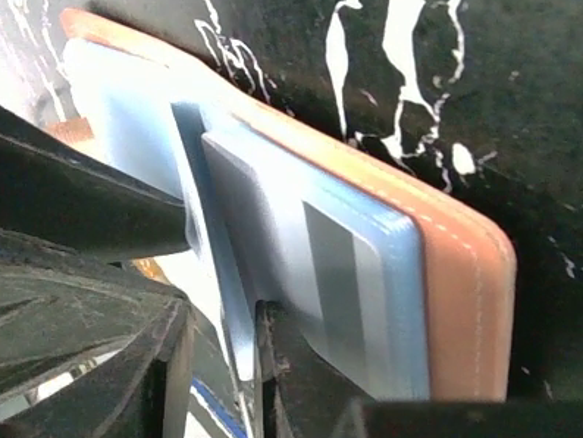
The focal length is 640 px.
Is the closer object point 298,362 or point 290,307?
point 298,362

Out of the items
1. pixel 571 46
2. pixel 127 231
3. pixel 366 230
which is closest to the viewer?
pixel 571 46

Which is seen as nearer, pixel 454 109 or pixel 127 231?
pixel 454 109

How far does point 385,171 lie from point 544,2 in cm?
3.6

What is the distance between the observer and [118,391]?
8.7 centimetres

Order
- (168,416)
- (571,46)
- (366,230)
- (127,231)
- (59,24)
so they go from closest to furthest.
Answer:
(571,46), (366,230), (168,416), (127,231), (59,24)

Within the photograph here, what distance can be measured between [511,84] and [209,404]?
285 millimetres

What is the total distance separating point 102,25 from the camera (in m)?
0.172

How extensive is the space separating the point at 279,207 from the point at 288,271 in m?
0.017

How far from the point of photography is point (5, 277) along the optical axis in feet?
0.448

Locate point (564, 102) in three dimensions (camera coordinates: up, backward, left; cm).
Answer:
(1.3, -7.5, -3.1)

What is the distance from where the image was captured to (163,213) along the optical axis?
176 mm

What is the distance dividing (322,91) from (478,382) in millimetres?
54

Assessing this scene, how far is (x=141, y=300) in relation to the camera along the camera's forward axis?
0.152m

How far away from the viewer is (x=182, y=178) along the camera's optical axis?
0.155m

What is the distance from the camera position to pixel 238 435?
0.306 metres

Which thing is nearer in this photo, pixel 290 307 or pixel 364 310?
pixel 364 310

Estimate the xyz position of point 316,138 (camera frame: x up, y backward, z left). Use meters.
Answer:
(0.014, -0.111, -0.004)

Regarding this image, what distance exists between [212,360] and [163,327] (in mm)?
170

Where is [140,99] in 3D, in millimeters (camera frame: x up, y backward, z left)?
(31, -162, 39)

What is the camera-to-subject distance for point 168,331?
4.87 inches

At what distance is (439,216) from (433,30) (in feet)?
0.083

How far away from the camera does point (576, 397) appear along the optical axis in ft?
0.319
